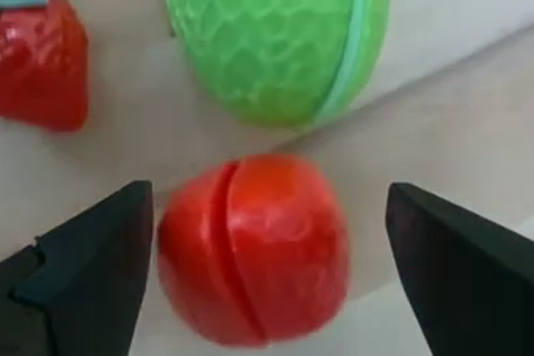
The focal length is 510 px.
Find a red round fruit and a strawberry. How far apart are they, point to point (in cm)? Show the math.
Red round fruit: at (253, 250), depth ≈ 10.2 cm
Strawberry: at (14, 60), depth ≈ 10.5 cm
Offset in the image plane ≈ 6.2 cm
Depth offset = 10.5 - 10.2 = 0.3 cm
Total distance = sqrt(offset in the image plane^2 + depth offset^2) = sqrt(6.2^2 + 0.3^2) = 6.2 cm
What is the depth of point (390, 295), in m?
0.14
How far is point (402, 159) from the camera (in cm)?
14.6
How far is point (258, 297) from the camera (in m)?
0.10
